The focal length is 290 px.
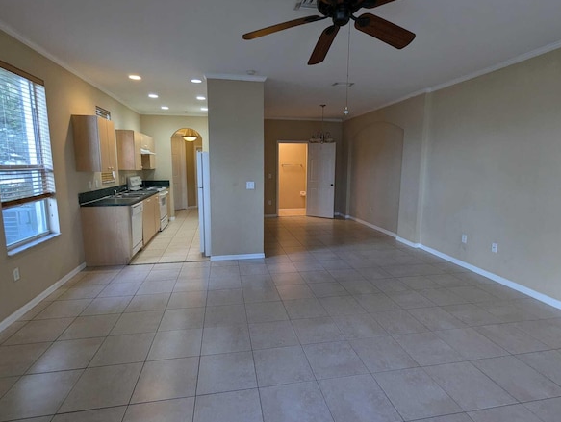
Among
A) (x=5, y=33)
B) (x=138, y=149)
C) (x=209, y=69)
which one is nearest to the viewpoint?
(x=5, y=33)

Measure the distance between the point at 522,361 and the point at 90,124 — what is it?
5.15 meters

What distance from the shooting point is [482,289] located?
11.4 feet

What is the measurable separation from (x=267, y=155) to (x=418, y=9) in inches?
219

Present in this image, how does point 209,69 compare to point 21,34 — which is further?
point 209,69

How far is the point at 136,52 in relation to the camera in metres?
3.16

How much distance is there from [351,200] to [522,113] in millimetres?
4667

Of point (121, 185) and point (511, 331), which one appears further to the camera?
point (121, 185)

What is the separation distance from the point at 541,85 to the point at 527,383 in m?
2.95

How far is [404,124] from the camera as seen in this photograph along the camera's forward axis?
5.32 metres

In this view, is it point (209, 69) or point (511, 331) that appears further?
point (209, 69)

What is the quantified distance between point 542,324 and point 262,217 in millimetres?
3359

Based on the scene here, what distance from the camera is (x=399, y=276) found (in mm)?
3851

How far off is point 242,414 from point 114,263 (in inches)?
130

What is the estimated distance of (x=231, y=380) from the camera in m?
2.00

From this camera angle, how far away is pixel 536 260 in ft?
10.6

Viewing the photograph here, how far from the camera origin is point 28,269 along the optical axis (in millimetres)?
2868

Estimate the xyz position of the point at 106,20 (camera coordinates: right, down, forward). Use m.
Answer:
(-1.51, -1.65, 2.47)

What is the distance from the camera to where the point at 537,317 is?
2.85 metres

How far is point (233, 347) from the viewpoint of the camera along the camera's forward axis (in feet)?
7.70

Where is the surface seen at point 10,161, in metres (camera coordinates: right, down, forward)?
(-2.53, -0.47, 2.68)

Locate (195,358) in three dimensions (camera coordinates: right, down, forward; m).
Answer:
(-0.65, 1.12, 2.22)

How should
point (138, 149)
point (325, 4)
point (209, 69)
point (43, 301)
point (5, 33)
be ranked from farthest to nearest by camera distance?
point (138, 149), point (209, 69), point (43, 301), point (5, 33), point (325, 4)
